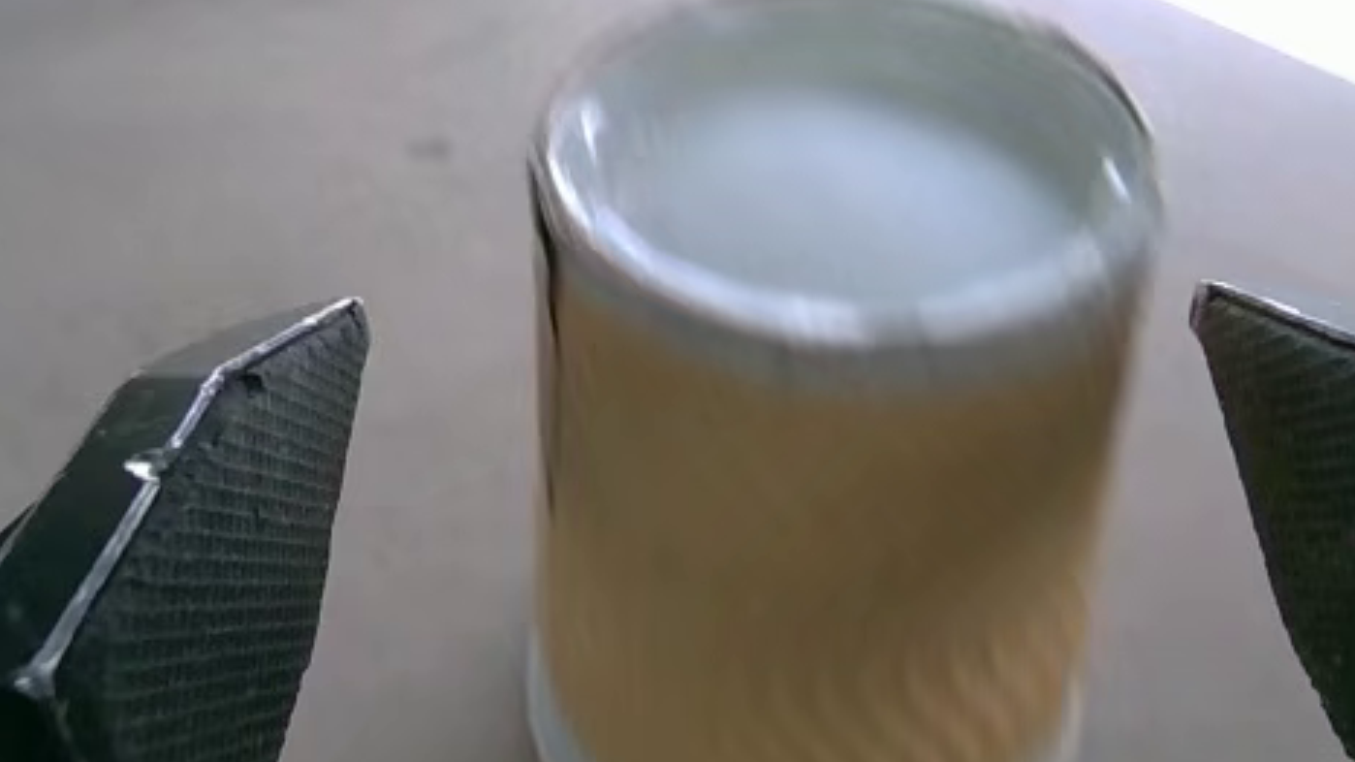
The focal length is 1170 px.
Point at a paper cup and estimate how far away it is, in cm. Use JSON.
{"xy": [847, 219], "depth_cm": 10.1}
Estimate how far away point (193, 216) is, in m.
0.230
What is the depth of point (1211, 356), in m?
0.100
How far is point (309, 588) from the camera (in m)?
0.085
